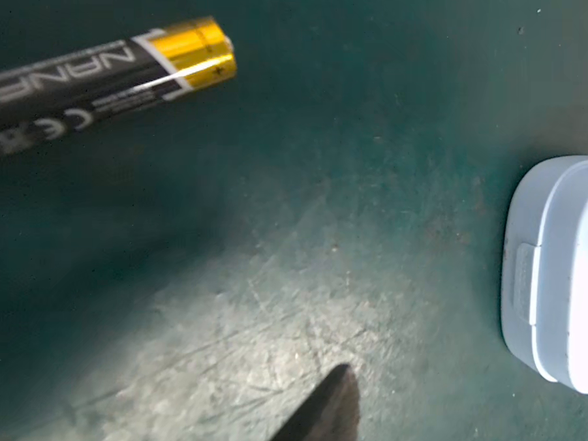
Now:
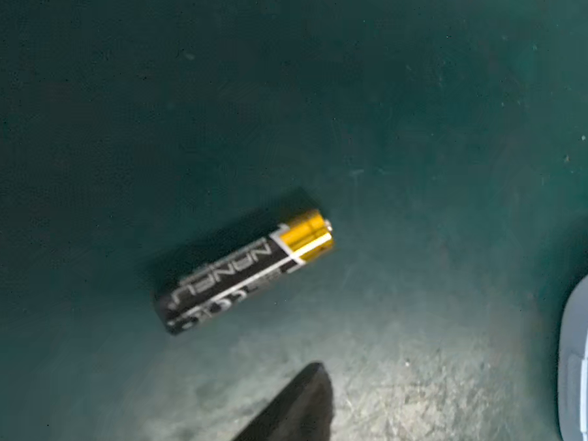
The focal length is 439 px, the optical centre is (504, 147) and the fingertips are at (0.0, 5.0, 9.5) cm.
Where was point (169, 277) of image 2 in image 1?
out of view
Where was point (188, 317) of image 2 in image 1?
out of view
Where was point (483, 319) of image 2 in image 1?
[425, 204]
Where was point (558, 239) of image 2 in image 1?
[506, 123]
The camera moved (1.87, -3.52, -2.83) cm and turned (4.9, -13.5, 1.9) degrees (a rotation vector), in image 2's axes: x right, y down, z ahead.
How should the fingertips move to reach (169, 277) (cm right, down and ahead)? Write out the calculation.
Match in image 1: out of view, so can't triangulate
Estimated depth ≈ 12.9 cm
Right of the camera ≈ -9.9 cm
Down from the camera ≈ 3.6 cm
From the fingertips = (right, down, depth) - fingertips = (-9.9, 3.6, 12.9) - (0.0, 5.0, 9.5) = (-9.9, -1.4, 3.4) cm
Between the fingers? no
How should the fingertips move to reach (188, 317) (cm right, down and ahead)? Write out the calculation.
Match in image 1: out of view, so can't triangulate
Estimated depth ≈ 12.6 cm
Right of the camera ≈ -9.1 cm
Down from the camera ≈ 4.6 cm
From the fingertips = (right, down, depth) - fingertips = (-9.1, 4.6, 12.6) - (0.0, 5.0, 9.5) = (-9.1, -0.4, 3.1) cm
Between the fingers? no
